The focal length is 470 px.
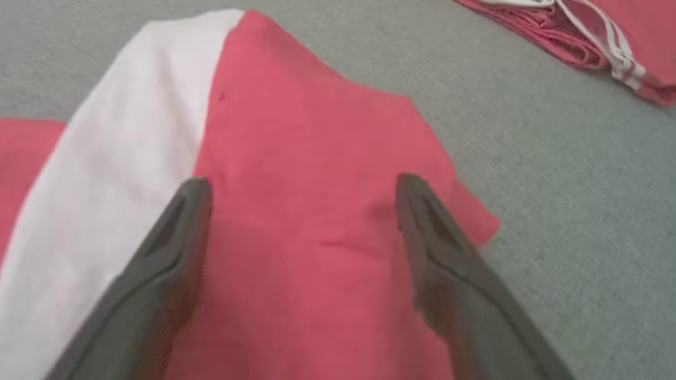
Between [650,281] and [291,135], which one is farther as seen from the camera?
[650,281]

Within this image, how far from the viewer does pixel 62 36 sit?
0.216m

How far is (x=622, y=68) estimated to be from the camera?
0.286m

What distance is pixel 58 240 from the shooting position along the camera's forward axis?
0.298 feet

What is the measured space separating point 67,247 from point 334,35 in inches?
8.00

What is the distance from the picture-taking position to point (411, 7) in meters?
0.311

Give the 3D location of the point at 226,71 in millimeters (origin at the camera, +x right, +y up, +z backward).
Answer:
(-33, 35, -132)

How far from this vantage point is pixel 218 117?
12.5 cm

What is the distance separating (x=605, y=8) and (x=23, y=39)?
0.358m

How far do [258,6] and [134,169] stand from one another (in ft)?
0.622

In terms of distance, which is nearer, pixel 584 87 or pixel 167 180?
pixel 167 180

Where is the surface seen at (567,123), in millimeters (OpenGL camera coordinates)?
(124, 36, -259)

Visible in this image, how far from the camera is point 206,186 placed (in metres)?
0.098

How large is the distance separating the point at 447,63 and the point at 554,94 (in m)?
0.065

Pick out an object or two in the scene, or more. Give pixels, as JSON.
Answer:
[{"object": "broad white band", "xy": [116, 168]}]

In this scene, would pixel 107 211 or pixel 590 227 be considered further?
pixel 590 227

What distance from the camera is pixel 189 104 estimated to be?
0.128 metres

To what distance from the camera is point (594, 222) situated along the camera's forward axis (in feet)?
0.706
